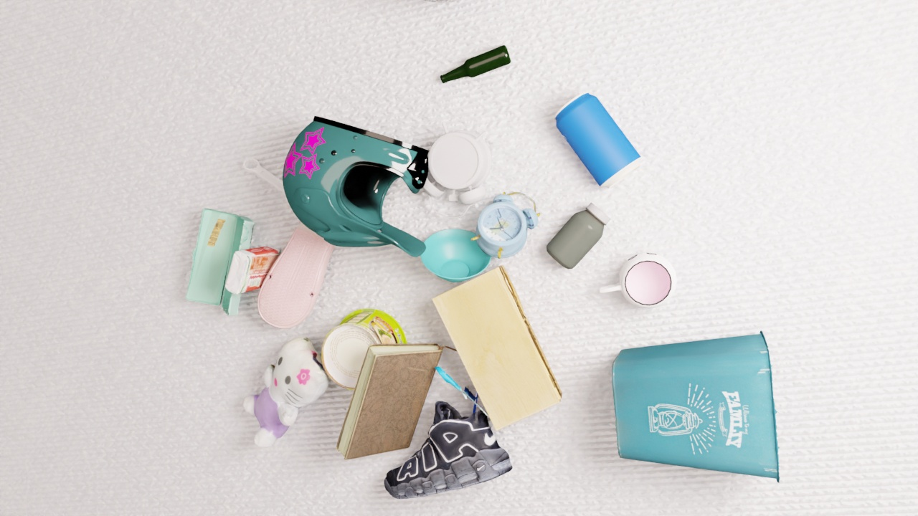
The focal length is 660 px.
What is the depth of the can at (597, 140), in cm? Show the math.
Opposite edges: (568, 102), (623, 176)
Physical size across the line of sight ≈ 14.8 cm
Size in pixels = √((623 - 568)² + (176 - 102)²) = 92 px
Distance from the camera = focal length × physical size / size in pixels = 660 × 14.8 / 92 = 106.2 cm
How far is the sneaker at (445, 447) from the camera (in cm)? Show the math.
Opposite edges: (389, 471), (510, 470)
Physical size across the line of sight ≈ 21.3 cm
Size in pixels = √((510 - 389)² + (471 - 470)²) = 121 px
Distance from the camera = focal length × physical size / size in pixels = 660 × 21.3 / 121 = 116.2 cm
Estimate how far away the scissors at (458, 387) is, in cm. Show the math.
Opposite edges: (435, 369), (485, 411)
Physical size across the line of sight ≈ 11.2 cm
Size in pixels = √((485 - 435)² + (411 - 369)²) = 65 px
Distance from the camera = focal length × physical size / size in pixels = 660 × 11.2 / 65 = 113.7 cm
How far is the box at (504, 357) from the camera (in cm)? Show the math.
Opposite edges: (464, 281), (529, 417)
Physical size across the line of sight ≈ 25.6 cm
Size in pixels = √((529 - 464)² + (417 - 281)²) = 151 px
Distance from the camera = focal length × physical size / size in pixels = 660 × 25.6 / 151 = 111.9 cm
